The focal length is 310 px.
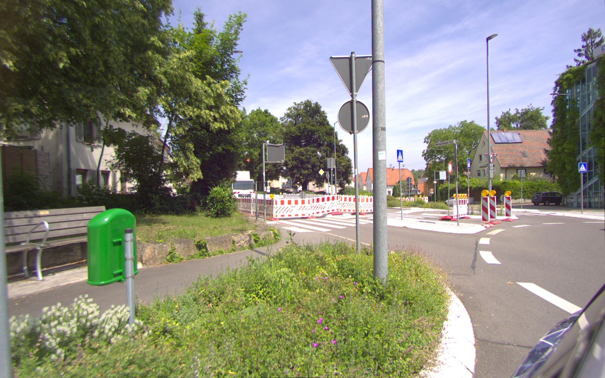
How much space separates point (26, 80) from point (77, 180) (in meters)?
14.0

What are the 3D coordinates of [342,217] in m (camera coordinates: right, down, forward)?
(2.37, 1.67, 16.92)

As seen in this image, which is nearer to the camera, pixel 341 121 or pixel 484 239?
pixel 341 121

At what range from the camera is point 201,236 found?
24.3ft

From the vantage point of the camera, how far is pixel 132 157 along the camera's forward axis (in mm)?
12223

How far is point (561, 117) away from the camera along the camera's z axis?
31.1 m

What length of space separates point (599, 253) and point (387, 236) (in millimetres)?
4947

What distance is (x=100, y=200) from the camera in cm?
1213

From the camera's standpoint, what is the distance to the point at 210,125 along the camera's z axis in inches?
425

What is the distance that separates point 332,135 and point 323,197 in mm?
27158

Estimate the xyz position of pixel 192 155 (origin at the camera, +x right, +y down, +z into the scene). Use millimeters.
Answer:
(-3684, -1014, 10890)

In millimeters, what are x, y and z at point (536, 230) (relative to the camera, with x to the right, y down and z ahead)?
(8882, 1617, 11651)

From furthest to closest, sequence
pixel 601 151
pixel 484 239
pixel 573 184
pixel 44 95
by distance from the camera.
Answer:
pixel 573 184 > pixel 601 151 > pixel 484 239 > pixel 44 95

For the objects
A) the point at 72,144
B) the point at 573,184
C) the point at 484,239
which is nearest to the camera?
the point at 484,239

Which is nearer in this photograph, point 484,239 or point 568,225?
point 484,239

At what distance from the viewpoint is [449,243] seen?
8709 mm

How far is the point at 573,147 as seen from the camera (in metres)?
29.7

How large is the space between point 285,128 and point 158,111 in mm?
33284

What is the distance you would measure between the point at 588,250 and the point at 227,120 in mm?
11067

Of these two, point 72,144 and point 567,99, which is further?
point 567,99

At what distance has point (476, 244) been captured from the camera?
8414 mm

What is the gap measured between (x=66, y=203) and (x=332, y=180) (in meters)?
33.4

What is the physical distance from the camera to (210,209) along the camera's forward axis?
437 inches
